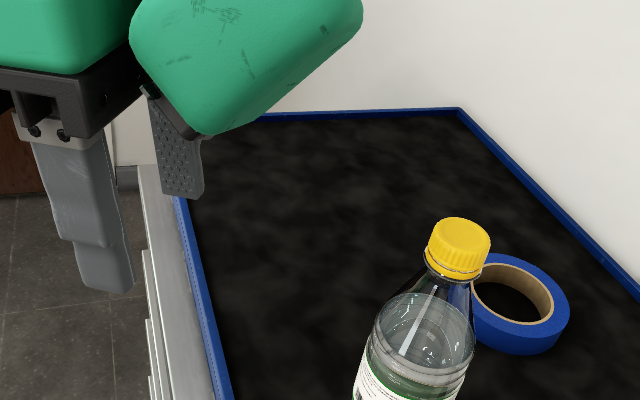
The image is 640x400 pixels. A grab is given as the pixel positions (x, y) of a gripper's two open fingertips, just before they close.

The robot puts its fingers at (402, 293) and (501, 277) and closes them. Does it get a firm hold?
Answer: Yes

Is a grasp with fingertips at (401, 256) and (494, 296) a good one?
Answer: Yes

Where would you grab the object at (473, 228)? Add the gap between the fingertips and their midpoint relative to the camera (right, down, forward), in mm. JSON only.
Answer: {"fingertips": [[401, 257], [494, 294]], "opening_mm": 54, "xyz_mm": [72, 43, 327]}

